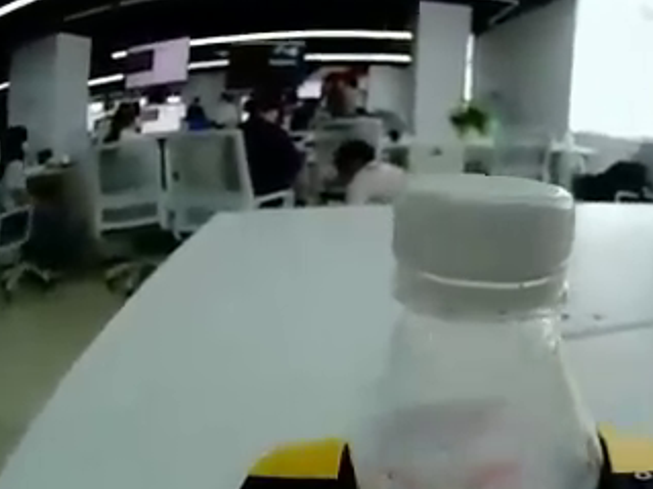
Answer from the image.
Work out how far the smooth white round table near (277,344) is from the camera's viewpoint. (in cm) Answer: 37.7cm, roughly.
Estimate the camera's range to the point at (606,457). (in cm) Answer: 7.4cm or so.
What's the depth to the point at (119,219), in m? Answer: The point at (119,219) sits about 2.422m away.
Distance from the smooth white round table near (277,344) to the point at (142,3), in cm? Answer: 569.1cm
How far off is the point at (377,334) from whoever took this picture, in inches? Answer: Depth: 15.1in.
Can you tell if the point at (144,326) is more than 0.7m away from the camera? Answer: no
